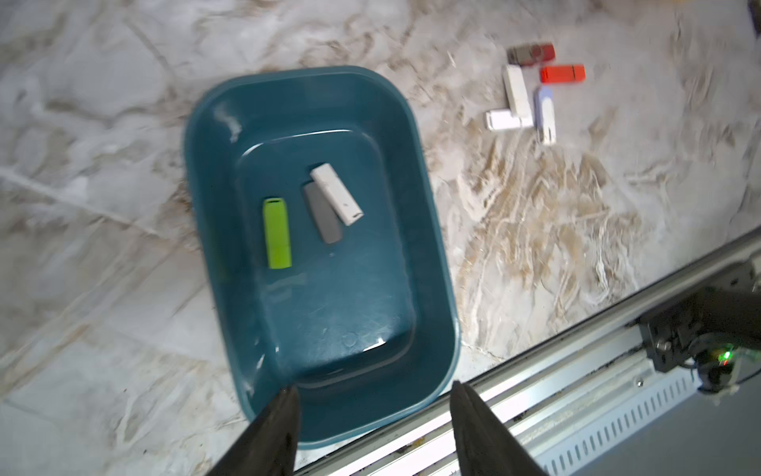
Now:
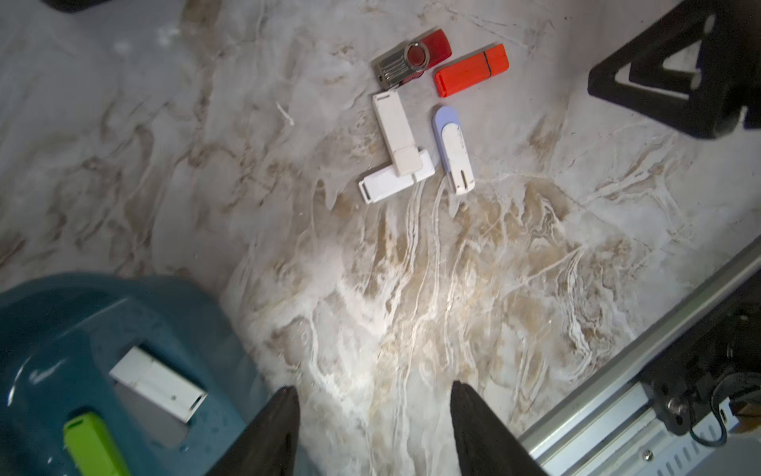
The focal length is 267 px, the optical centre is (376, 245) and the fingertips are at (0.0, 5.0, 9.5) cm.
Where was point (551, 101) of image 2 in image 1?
[604, 110]
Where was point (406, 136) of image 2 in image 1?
[523, 93]
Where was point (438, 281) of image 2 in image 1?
[519, 198]
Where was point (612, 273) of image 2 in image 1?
[627, 236]
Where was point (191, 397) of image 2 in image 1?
[354, 210]
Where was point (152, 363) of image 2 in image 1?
[336, 178]
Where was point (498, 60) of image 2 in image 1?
[579, 73]
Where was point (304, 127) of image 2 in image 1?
[460, 70]
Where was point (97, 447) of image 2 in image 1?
[283, 222]
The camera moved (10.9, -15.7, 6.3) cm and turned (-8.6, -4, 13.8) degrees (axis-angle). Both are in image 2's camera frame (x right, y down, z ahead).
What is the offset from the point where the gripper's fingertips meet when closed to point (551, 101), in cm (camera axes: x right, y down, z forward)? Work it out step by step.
In image 1: (604, 110)
Lens distortion: small
With the camera's turn undone = (604, 110) rotated by (8.6, 4, -13.8) degrees = (616, -21)
Disparity in y = -21 − 101 = -122 px
Pixels from centre = -21 − 245 = -266 px
Depth = (focal length × move down − pixels from centre × move ahead) / disparity = (267 × (-15.7) − (-266) × 6.3) / (-122) = (-4191.9 − (-1675.8)) / (-122) = -2516.1 / (-122) = 20.6 cm
Right of the camera ≈ 13.5 cm
Down from the camera ≈ -10.4 cm
From the fingertips = (right, down, depth) − fingertips = (13.5, -10.4, 20.6) − (0.0, 5.0, 9.5) = (13.5, -15.4, 11.1) cm
Between the fingers? no
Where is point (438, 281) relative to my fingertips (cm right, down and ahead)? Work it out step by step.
In image 1: (519, 198)
Lens distortion: small
With the camera's turn undone = (519, 198) rotated by (8.6, 4, -13.8) degrees = (530, 114)
Disparity in y = 114 − 281 = -167 px
Pixels from centre = 114 − 245 = -131 px
Depth = (focal length × move down − pixels from centre × move ahead) / disparity = (267 × (-15.7) − (-131) × 6.3) / (-167) = (-4191.9 − (-825.3)) / (-167) = -3366.6 / (-167) = 20.2 cm
Right of the camera = (x − centre x) × depth / focal length = (438 − 376) × 20.2 / 267 = 4.7 cm
Down from the camera = (y − centre y) × depth / focal length = (281 − 245) × 20.2 / 267 = 2.7 cm
From the fingertips = (right, down, depth) − fingertips = (4.7, 2.7, 20.2) − (0.0, 5.0, 9.5) = (4.7, -2.3, 10.7) cm
Between the fingers? no
